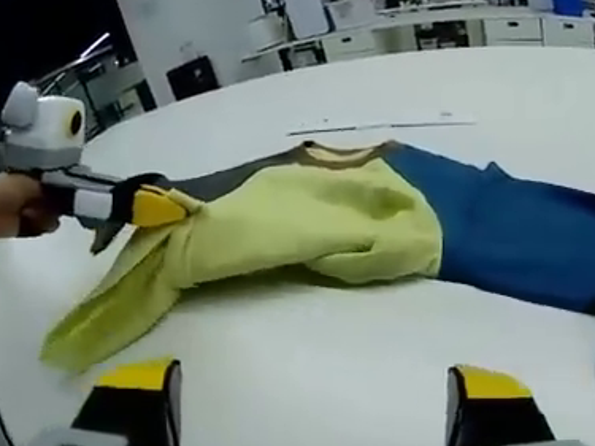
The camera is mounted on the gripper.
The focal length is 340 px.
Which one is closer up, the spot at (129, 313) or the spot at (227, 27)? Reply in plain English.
Of the spot at (129, 313) and the spot at (227, 27), nearest the camera position is the spot at (129, 313).

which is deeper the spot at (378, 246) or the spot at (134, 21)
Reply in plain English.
Ranking the spot at (378, 246) and the spot at (134, 21) by depth, the farther comes out as the spot at (134, 21).

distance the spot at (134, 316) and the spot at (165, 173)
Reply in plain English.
The spot at (134, 316) and the spot at (165, 173) sit about 390 mm from each other.

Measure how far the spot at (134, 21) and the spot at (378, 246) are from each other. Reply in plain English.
Between the spot at (134, 21) and the spot at (378, 246), the distance is 3402 mm.

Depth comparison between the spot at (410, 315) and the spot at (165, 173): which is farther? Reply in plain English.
Between the spot at (165, 173) and the spot at (410, 315), the one that lies farther from the camera is the spot at (165, 173).

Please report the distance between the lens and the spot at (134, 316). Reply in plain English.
The distance from the camera to the spot at (134, 316) is 249 mm.

